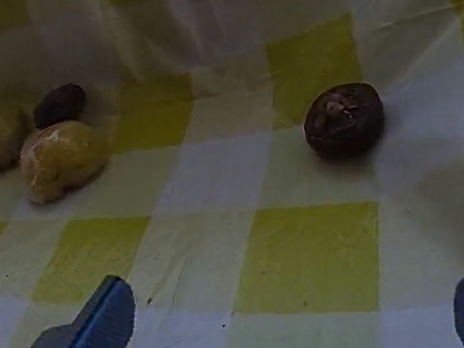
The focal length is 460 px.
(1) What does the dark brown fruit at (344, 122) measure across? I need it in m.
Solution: It measures about 0.038 meters.
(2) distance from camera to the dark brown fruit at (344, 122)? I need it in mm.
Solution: Estimated at 211 millimeters.
